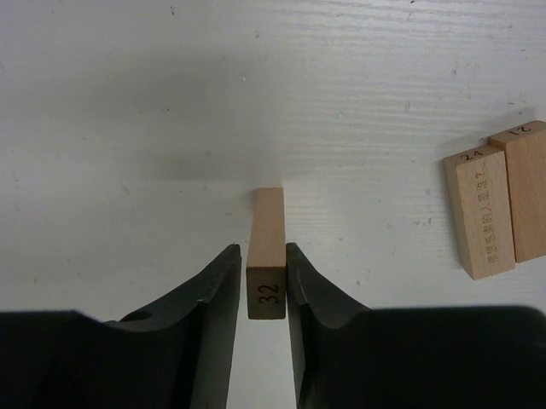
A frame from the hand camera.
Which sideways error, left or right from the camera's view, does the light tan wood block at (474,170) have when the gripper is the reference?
right
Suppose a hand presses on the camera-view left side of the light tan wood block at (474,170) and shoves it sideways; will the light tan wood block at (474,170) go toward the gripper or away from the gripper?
away from the gripper
